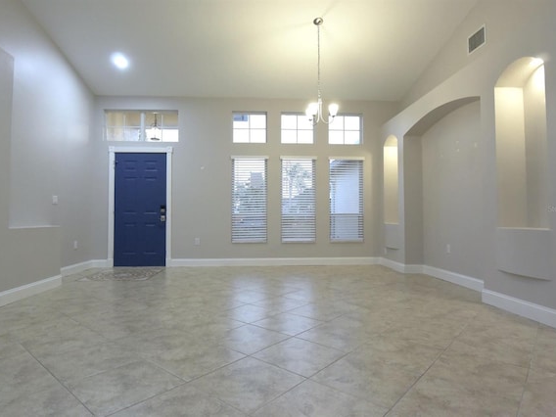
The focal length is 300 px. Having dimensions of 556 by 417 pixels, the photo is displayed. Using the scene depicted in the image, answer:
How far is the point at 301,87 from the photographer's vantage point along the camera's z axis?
5.90m

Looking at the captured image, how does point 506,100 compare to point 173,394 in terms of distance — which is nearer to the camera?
point 173,394

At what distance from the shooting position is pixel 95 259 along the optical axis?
19.1ft

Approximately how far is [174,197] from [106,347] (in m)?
4.07

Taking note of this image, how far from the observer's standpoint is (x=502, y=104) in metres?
3.46

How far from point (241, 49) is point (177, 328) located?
4.38 meters

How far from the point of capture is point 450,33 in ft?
15.7

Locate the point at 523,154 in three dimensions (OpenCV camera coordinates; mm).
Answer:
(2762, -613, 3466)

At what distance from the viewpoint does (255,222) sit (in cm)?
614

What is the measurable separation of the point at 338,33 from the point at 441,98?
1.86 m

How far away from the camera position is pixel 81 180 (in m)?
5.51

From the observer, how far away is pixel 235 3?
421 cm

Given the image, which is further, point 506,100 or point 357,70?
point 357,70

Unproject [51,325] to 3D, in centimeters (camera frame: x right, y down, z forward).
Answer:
(-207, 107, 270)

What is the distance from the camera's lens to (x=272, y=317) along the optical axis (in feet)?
9.67

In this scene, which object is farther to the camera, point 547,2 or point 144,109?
point 144,109

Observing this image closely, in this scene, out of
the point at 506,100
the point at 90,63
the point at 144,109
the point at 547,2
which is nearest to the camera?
the point at 547,2

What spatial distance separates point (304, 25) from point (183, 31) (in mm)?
1869

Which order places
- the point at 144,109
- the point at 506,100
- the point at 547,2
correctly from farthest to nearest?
1. the point at 144,109
2. the point at 506,100
3. the point at 547,2

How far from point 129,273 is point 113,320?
103 inches

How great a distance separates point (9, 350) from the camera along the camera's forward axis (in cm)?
216

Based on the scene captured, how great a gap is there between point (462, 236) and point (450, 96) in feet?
6.59

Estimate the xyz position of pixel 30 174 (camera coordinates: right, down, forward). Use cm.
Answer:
(-346, -47, 413)
